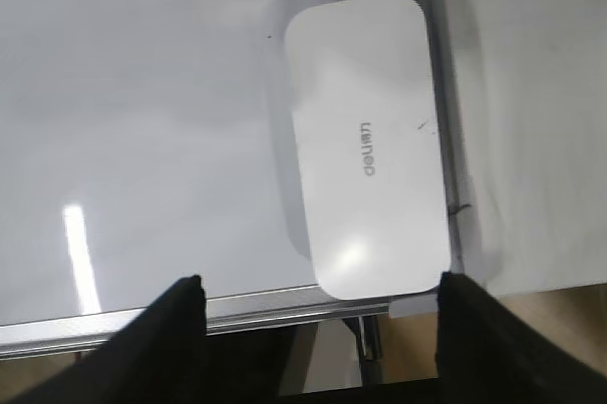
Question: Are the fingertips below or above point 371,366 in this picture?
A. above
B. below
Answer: A

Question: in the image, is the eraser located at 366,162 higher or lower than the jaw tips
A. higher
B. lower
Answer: A

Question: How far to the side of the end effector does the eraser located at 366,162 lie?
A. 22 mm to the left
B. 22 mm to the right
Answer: B

